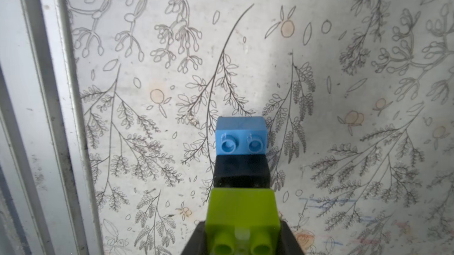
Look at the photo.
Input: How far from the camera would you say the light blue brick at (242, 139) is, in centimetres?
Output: It's 12.1 centimetres away.
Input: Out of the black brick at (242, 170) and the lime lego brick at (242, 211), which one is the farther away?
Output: the black brick
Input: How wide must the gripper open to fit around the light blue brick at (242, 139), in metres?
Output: Just about 0.032 metres.
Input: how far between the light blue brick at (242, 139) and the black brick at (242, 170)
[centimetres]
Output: Best guess: 1.8 centimetres.
